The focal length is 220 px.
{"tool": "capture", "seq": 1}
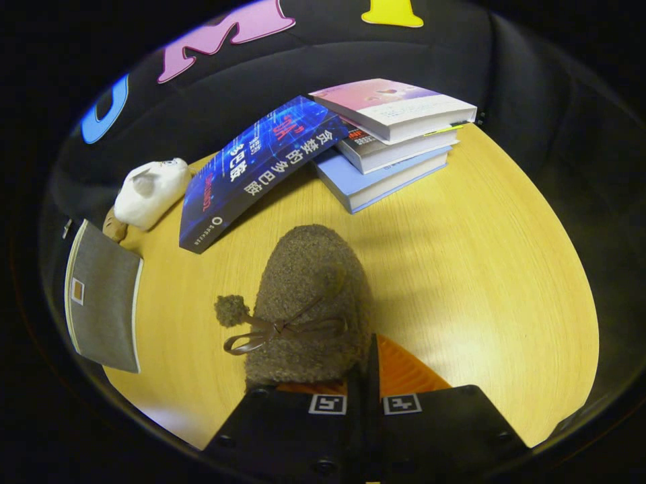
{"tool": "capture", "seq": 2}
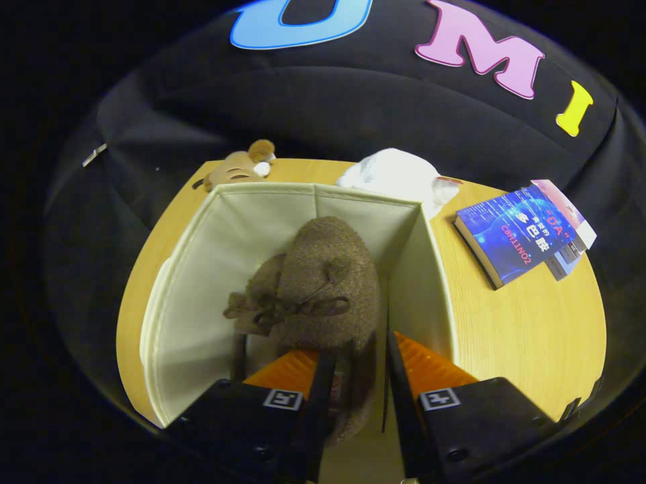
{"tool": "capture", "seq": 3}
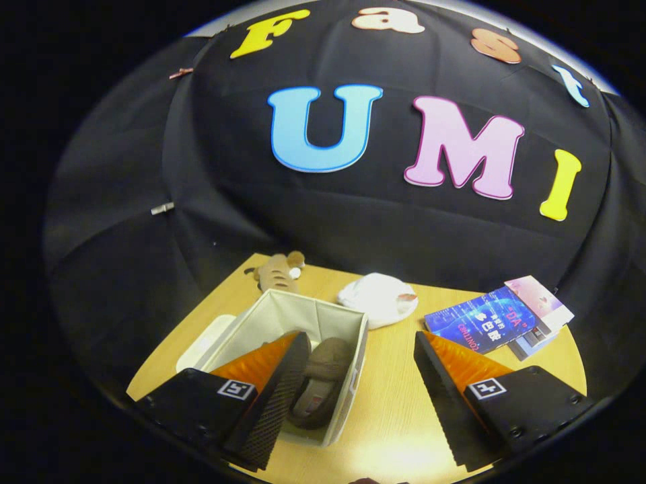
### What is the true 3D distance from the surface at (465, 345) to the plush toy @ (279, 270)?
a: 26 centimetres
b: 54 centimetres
b

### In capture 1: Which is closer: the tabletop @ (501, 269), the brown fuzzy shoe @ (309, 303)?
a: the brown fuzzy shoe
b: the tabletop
a

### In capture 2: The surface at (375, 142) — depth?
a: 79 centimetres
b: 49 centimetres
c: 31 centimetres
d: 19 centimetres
b

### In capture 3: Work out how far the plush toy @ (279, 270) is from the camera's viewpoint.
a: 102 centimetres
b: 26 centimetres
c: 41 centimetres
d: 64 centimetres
d

